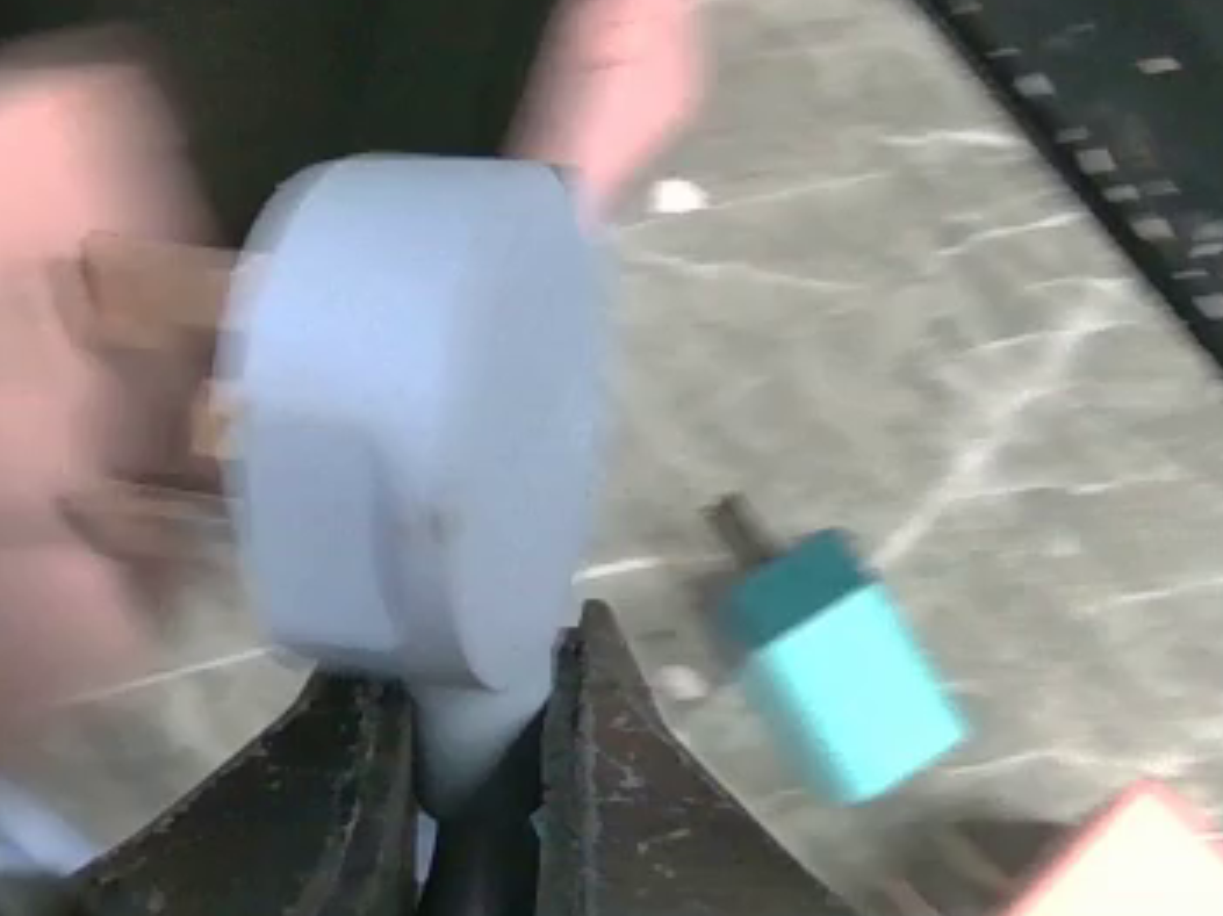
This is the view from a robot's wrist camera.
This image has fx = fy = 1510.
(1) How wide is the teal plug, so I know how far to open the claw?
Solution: 3.0 cm
